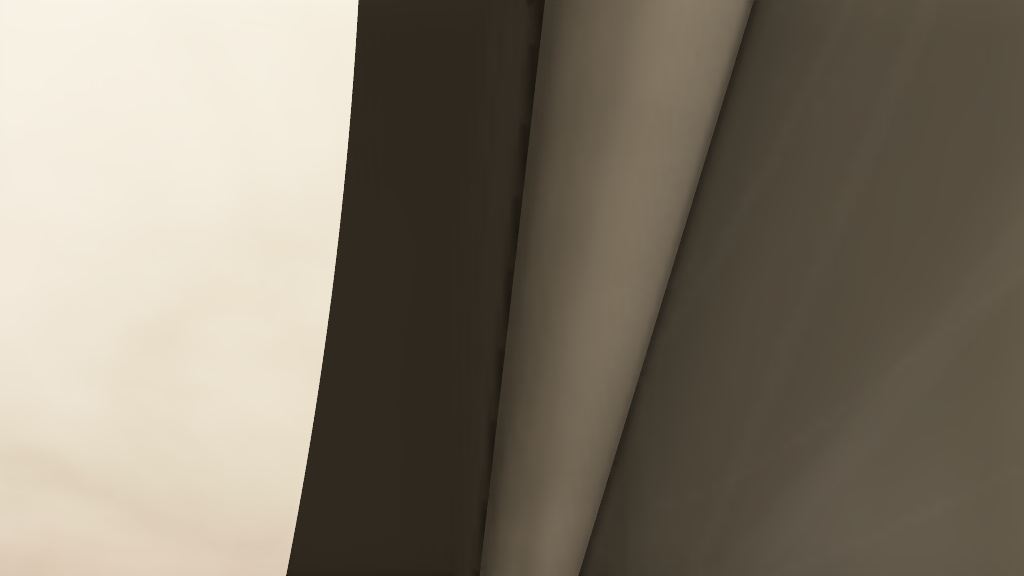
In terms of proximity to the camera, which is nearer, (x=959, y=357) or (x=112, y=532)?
(x=959, y=357)

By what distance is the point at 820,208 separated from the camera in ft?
1.12

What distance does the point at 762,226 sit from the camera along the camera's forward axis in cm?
42.3

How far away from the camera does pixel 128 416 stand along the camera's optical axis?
0.88m

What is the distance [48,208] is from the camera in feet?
2.21

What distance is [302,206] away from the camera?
2.128 feet

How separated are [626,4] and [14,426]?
0.79 metres

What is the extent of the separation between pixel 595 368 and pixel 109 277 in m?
0.42

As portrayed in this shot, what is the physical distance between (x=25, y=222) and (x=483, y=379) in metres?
0.66

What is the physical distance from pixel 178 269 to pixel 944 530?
631 mm

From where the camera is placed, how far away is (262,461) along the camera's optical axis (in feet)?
3.03

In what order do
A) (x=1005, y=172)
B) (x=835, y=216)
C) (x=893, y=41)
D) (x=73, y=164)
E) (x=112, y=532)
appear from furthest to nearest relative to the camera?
(x=112, y=532)
(x=73, y=164)
(x=835, y=216)
(x=893, y=41)
(x=1005, y=172)

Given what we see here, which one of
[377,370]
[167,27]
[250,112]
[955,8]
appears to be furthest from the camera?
[250,112]

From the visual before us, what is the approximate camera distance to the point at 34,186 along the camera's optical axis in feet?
2.16

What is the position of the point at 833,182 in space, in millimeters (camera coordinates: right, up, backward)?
(124, 41, -331)

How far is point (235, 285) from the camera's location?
0.72 metres

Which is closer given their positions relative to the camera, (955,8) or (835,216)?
(955,8)

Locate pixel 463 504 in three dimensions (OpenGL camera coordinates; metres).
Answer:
(-0.007, -0.033, -0.129)

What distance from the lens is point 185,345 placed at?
0.79 metres

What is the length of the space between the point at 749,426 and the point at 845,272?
0.12 meters

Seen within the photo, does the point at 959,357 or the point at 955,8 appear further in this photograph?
the point at 955,8

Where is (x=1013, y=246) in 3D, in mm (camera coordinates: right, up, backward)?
(119, 10, -205)

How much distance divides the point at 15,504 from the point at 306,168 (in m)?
0.72
